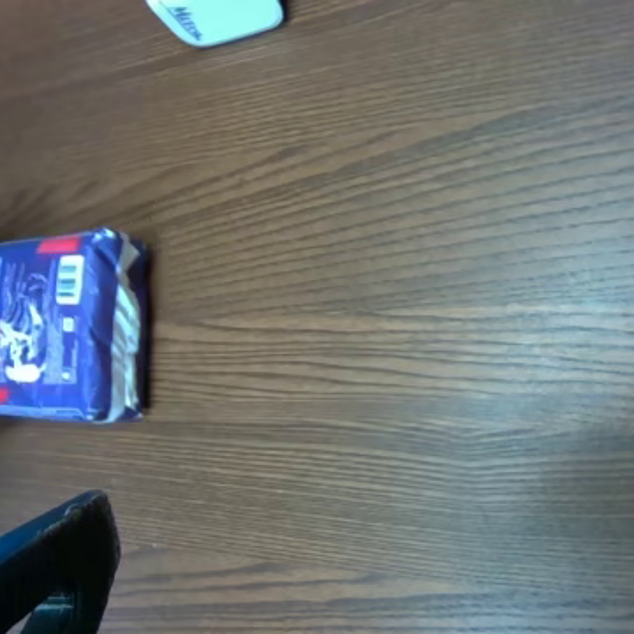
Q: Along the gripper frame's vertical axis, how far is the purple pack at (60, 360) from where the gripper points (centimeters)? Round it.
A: down by 12cm
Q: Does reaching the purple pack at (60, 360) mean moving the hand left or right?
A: left
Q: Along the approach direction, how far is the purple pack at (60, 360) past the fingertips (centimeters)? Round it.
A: 26cm
